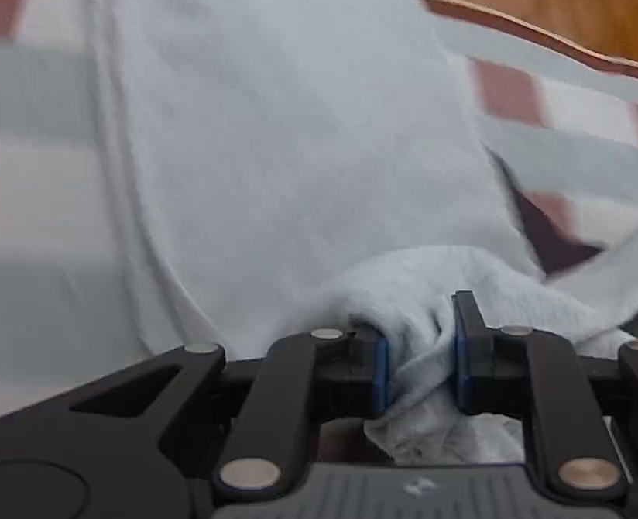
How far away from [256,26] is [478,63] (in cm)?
17.4

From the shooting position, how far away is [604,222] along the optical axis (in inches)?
15.47

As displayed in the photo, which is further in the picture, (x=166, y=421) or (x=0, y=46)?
(x=0, y=46)

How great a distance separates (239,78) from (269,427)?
0.855 feet

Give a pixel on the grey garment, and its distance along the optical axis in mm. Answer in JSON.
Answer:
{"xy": [271, 66], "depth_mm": 315}

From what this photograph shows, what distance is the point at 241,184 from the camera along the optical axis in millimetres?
290

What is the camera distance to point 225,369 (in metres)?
0.103

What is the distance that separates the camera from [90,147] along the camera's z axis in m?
0.286

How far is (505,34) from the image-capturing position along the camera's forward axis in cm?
43.4

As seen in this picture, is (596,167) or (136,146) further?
(596,167)

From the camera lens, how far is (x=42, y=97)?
28.3cm

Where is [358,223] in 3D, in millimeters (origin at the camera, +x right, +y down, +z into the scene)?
(21, -19, 306)

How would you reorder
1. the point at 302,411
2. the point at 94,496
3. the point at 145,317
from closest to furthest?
the point at 94,496, the point at 302,411, the point at 145,317

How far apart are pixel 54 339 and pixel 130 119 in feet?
0.377

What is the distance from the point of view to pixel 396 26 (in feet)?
1.191

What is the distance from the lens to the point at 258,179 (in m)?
0.294

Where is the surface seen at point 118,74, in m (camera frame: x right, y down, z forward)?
(-0.113, -0.097, 0.296)

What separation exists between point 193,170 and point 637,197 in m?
0.347
